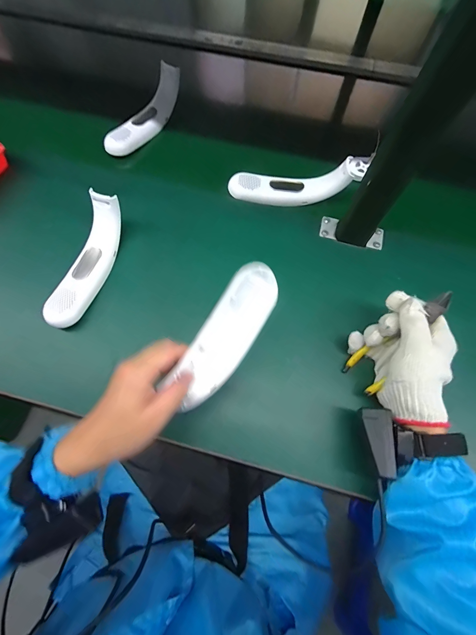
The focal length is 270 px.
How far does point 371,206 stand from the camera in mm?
355

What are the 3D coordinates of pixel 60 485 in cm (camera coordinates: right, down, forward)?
(-15.8, 15.0, 24.4)

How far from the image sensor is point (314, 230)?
0.46 meters

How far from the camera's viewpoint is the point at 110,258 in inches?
16.43

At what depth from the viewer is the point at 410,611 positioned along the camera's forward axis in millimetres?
244

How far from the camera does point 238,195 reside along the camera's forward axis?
0.47 m

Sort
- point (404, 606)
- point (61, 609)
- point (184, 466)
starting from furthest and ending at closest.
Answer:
point (184, 466)
point (61, 609)
point (404, 606)

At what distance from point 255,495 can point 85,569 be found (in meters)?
0.29

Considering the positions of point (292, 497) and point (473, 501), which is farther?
point (292, 497)

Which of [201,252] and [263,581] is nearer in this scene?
[263,581]

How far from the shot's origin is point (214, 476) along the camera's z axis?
1.712 ft

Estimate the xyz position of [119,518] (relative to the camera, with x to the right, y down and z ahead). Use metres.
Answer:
(-0.194, 0.327, 0.445)

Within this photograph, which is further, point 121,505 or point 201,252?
point 201,252

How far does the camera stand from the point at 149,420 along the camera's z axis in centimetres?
24.8

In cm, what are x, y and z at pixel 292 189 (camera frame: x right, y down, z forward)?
(9.2, -21.8, 46.7)

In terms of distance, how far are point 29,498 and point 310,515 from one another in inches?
17.76

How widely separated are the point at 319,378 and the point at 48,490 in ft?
1.13

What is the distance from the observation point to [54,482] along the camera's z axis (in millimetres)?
241

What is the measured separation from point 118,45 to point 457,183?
3.883ft

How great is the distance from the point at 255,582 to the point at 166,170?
726mm

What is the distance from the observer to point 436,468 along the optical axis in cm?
27.3

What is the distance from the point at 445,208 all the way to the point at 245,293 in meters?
0.58

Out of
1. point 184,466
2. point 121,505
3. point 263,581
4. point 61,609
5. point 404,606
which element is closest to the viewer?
point 404,606
